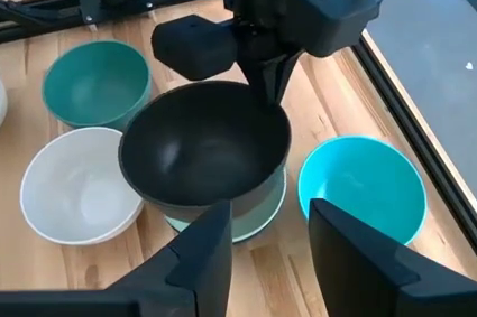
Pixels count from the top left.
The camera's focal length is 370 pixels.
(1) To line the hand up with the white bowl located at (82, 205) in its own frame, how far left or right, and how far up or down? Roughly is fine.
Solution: 22 cm left; 18 cm down.
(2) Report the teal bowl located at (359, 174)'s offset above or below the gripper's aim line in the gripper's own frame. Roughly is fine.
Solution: 14 cm down.
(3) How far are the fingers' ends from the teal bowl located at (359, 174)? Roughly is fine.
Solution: 41 cm.
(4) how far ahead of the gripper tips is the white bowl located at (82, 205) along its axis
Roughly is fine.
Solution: 34 cm.
